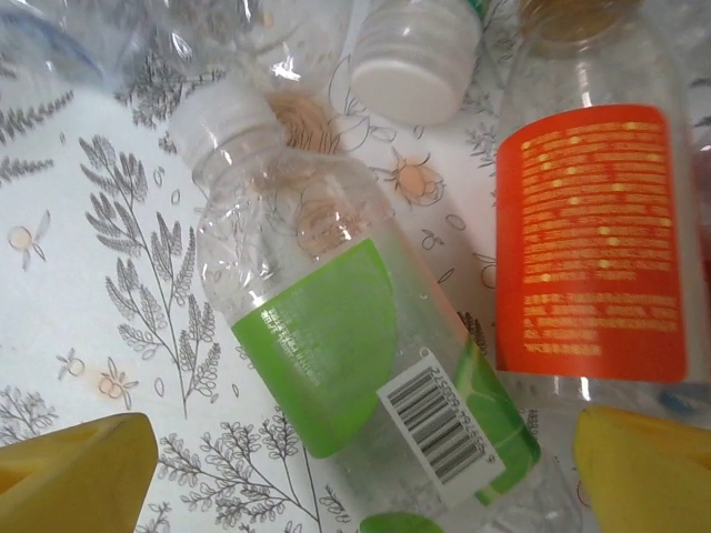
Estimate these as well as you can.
[request] depth of the white cap at [411, 61]
Give it in cm. Number only.
[reply] 13.3
[request] From the camera's viewpoint, is the point at [150, 391] closer in than the point at [637, 353]? Answer yes or no.
[reply] No.
[request] Which is farther from the spot the photo was taken from, the point at [154, 80] or the orange-labelled bottle at [589, 244]?
[reply] point at [154, 80]
[request] I'm trying to tell which is farther from the camera, the point at [30, 409] or the green-labelled bottle at [333, 355].
[reply] point at [30, 409]
[request] closest to cam between the point at [34, 501] and the point at [16, 376]?
[reply] point at [34, 501]
[request] Camera-to-point at [378, 24] range, in cm? Number only.
[reply] 13.6
